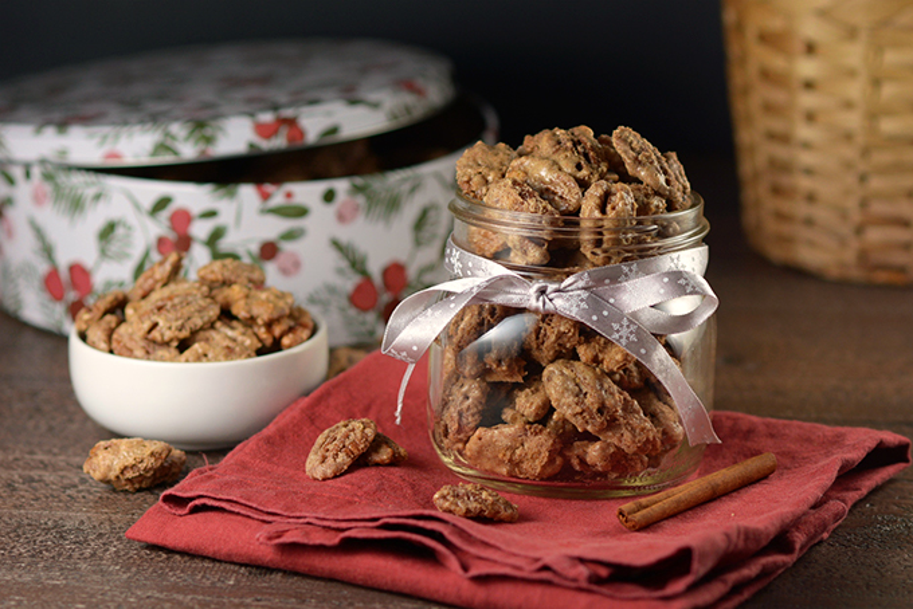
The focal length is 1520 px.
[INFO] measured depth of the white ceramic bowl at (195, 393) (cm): 50
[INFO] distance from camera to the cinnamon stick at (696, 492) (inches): 18
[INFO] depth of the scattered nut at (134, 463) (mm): 472
